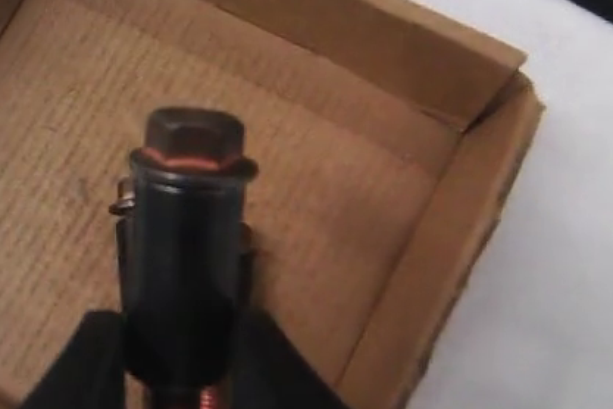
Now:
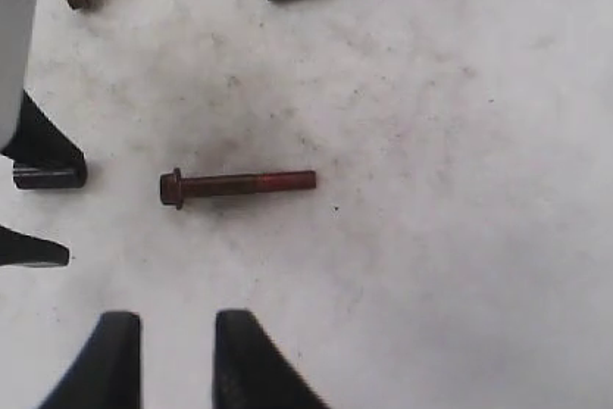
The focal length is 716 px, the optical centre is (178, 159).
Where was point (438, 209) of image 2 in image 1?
out of view
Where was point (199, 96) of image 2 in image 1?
out of view
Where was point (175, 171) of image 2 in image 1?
out of view
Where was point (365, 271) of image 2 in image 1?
out of view
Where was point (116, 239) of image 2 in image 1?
out of view
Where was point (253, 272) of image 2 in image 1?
out of view
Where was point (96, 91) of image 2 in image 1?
out of view
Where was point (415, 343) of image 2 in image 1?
out of view
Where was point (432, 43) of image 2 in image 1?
out of view
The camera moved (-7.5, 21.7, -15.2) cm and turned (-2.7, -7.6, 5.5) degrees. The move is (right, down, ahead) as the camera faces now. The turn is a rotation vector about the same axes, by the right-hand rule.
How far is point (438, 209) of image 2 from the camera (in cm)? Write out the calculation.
Same point in image 1: out of view, so can't triangulate
Depth by eye ≈ 32.3 cm
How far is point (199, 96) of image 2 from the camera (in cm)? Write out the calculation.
Same point in image 1: out of view, so can't triangulate
Depth by eye ≈ 36.2 cm
